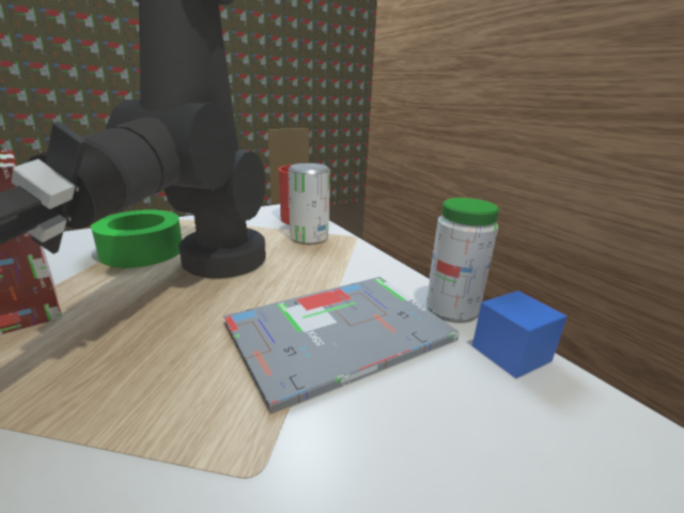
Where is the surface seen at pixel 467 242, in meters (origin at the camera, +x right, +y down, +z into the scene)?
(0.129, -0.015, 0.385)

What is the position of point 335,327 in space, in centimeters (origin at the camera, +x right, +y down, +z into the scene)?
(-0.7, 7.4, 39.1)

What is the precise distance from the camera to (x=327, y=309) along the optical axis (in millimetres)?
422

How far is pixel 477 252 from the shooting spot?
0.389 meters

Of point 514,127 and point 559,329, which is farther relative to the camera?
point 514,127

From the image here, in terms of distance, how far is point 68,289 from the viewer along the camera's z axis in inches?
18.17

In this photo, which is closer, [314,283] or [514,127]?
[314,283]

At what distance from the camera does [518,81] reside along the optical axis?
0.561 meters

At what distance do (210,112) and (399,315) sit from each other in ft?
0.972

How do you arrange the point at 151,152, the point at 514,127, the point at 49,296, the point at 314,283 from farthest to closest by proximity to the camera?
the point at 514,127 → the point at 314,283 → the point at 49,296 → the point at 151,152

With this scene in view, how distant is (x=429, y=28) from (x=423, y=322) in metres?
0.568

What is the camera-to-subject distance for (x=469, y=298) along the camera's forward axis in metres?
0.412

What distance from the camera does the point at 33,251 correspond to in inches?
14.51

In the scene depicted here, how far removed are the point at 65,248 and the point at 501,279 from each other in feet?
2.323

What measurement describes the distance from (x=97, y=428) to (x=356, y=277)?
0.330 metres

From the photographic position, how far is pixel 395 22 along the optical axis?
0.754 metres

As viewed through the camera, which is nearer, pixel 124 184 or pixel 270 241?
pixel 124 184

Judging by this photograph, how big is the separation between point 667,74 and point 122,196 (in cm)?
57.7

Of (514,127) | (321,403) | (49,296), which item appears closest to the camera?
(321,403)

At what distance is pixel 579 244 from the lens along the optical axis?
53.0cm

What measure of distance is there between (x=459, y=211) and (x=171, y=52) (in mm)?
326

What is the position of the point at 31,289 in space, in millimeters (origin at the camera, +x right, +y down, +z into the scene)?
(-313, 33, 378)

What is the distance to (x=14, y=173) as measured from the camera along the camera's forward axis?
259 mm
